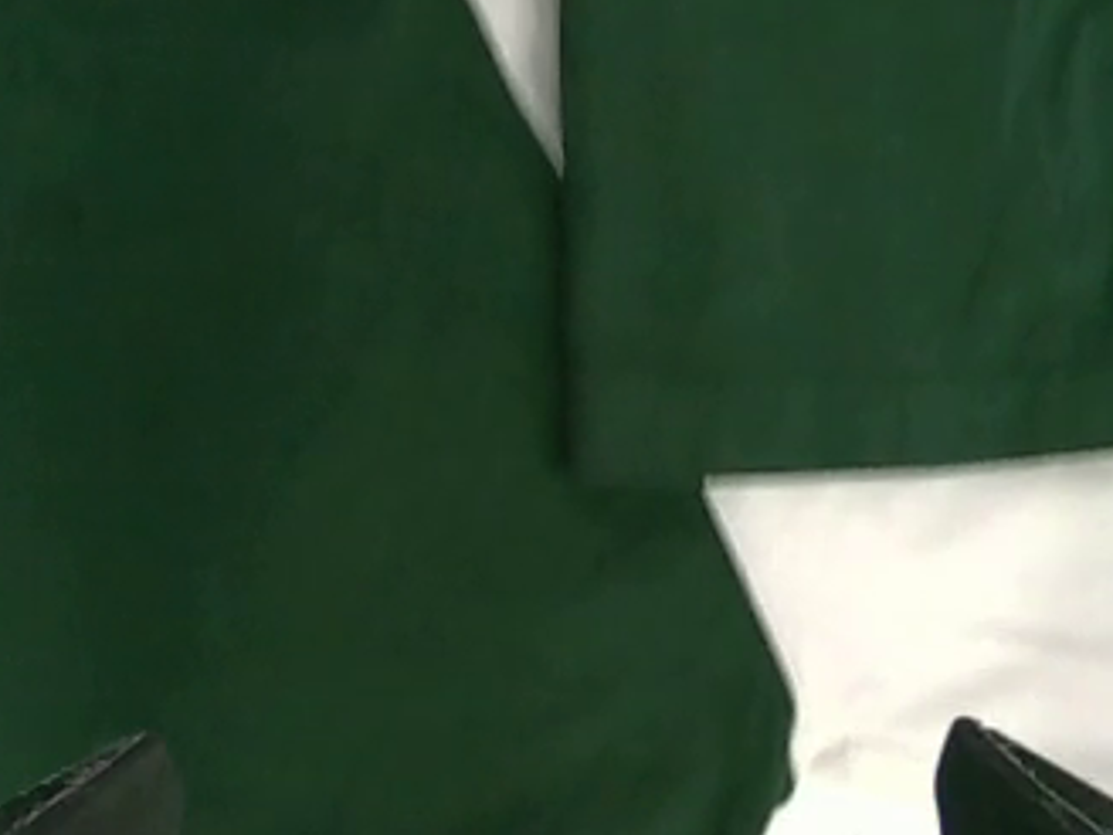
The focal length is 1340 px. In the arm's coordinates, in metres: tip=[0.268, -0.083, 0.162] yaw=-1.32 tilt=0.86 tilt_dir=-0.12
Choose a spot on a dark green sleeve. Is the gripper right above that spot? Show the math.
Dark green sleeve: pixel (897, 28)
Spot straight below the gripper: (293, 622)
Error right in the picture ≈ 0.140 m
Error up in the picture ≈ 0.134 m
Picture right, in the arm's axes = (cos(yaw), sin(yaw)) = (cos(-1.32), sin(-1.32)) = (0.248, -0.969)
Picture up, in the arm's axes = (-sin(yaw), cos(yaw)) = (0.969, 0.248)
Move = error right · picture right + error up · picture up = 0.140 · (0.248, -0.969) + 0.134 · (0.969, 0.248) = (0.165, -0.102) m
New position = tip + move = (0.268, -0.083) + (0.165, -0.102) = (0.433, -0.185) m
Length of the move = √(0.165² + (-0.102)²) = 0.194 m
Lined up (within 0.02 m)? 0.194 ≥ 0.02, so no
